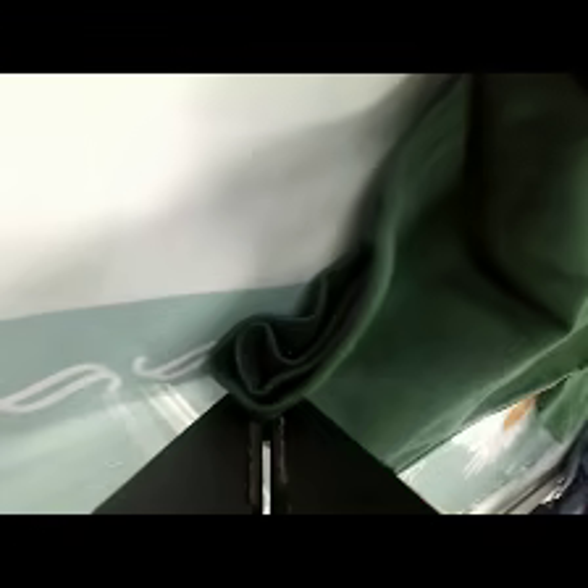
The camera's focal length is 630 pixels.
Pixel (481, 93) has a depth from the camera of 171 millimetres.
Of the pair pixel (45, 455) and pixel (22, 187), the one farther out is pixel (45, 455).
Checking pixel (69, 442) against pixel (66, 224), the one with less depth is pixel (66, 224).
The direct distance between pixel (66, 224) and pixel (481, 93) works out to 117 millimetres.
